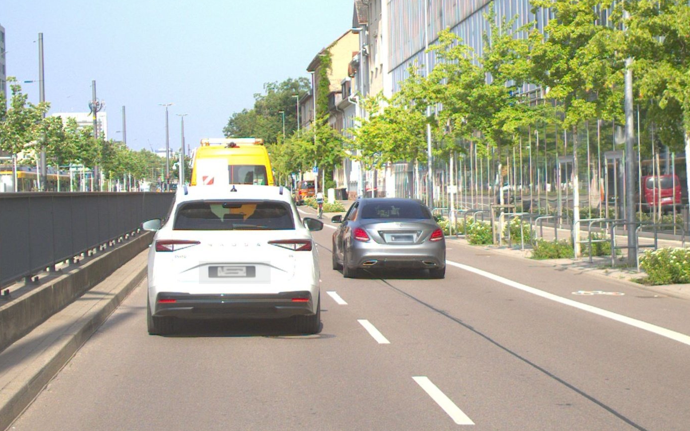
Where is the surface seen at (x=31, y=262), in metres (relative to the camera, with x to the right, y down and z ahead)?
(-3.27, 0.48, 17.98)

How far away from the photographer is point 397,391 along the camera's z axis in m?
14.2

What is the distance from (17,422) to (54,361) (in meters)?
3.87

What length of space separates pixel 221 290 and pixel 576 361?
360 cm

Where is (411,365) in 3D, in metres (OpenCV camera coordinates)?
(0.64, 1.42, 16.46)

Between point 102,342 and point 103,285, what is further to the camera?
point 103,285

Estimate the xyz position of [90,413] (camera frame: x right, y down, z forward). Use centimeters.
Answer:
(-189, 147, 1283)

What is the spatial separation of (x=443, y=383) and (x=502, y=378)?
72cm

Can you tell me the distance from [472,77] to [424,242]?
30.0 m

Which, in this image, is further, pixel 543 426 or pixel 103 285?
pixel 103 285

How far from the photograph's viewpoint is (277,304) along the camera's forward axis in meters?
17.1

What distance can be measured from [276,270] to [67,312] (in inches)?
128

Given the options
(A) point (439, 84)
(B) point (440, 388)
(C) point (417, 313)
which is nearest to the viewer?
(B) point (440, 388)

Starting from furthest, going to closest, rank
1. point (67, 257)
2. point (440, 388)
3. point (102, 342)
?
point (67, 257), point (102, 342), point (440, 388)

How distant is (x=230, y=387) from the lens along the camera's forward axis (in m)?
14.5

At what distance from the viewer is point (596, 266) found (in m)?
36.2

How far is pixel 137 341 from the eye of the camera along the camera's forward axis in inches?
746

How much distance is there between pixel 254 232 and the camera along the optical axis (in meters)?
17.2

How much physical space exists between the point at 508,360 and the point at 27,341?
183 inches

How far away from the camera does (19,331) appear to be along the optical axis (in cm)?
1549

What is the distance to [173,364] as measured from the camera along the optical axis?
54.9ft

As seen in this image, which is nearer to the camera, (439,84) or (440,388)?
(440,388)

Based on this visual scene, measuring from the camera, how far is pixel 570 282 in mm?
31567
